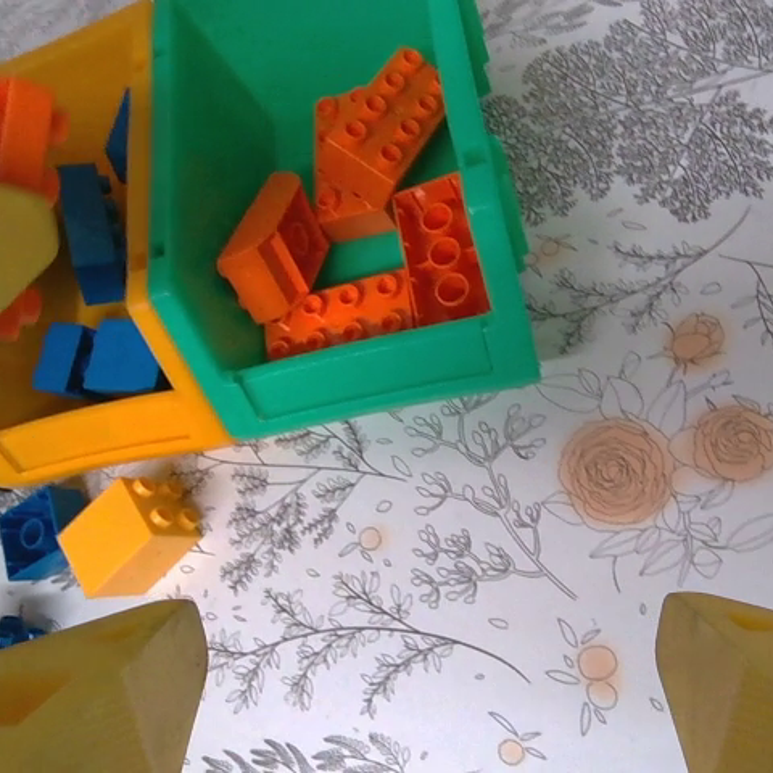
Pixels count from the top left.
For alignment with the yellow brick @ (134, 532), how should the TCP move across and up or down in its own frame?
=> Left by 115mm, down by 85mm.
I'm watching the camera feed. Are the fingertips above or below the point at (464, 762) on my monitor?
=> Above.
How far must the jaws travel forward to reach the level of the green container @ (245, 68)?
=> Roughly 249mm.
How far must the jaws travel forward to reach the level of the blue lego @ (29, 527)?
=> Roughly 160mm.
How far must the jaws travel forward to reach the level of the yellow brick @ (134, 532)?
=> Roughly 131mm.
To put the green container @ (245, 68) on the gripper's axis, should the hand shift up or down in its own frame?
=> Up.
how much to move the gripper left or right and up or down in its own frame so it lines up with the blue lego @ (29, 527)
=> Left by 178mm, down by 105mm.
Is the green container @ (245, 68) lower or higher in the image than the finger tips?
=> Higher.
